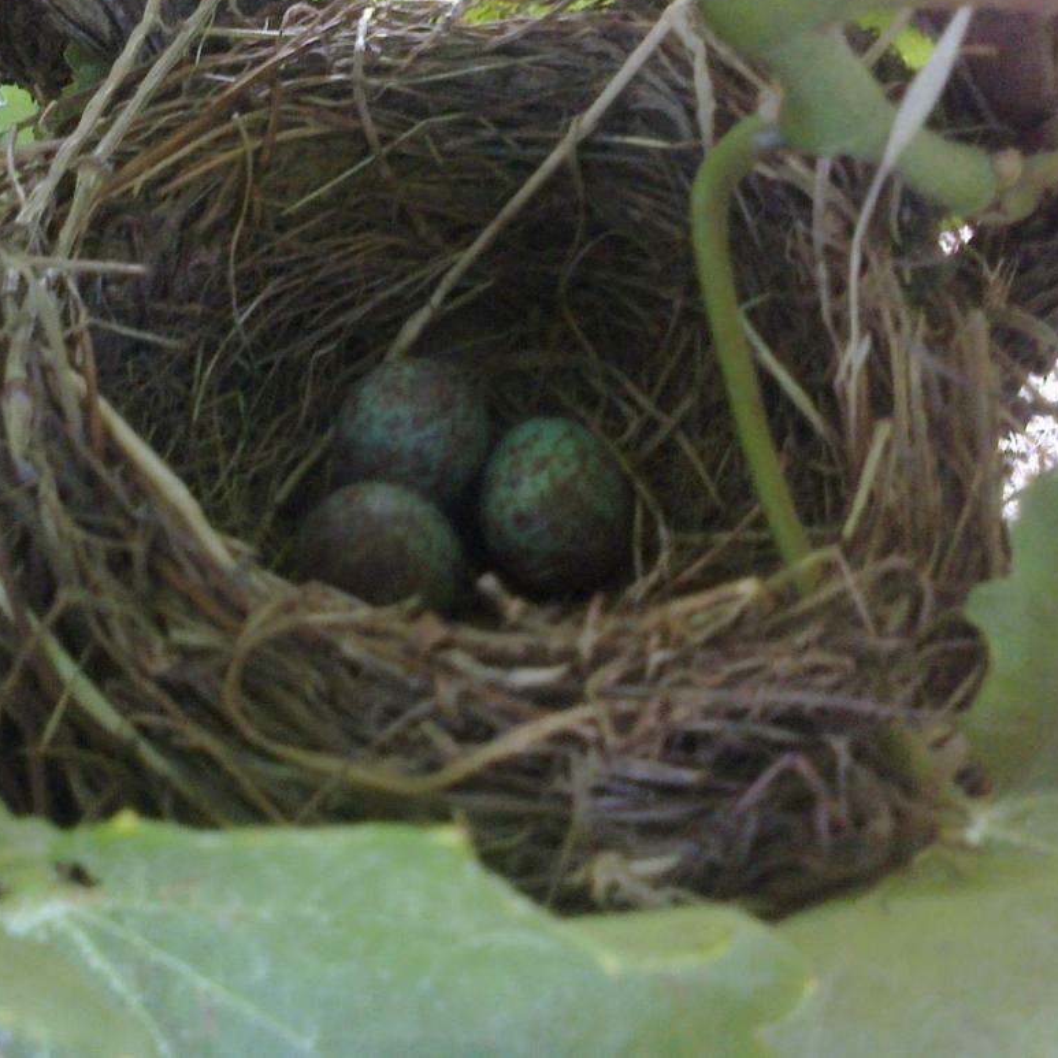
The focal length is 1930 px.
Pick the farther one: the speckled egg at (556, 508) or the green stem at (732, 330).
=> the speckled egg
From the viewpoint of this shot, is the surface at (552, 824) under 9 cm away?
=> no
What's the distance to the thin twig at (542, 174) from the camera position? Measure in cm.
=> 27.5 cm
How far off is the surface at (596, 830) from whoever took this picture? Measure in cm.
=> 18.8 cm
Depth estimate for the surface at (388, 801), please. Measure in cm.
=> 19.0 cm
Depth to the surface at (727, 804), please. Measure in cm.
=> 18.9 cm
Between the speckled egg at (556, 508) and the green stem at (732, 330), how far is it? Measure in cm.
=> 6.2 cm
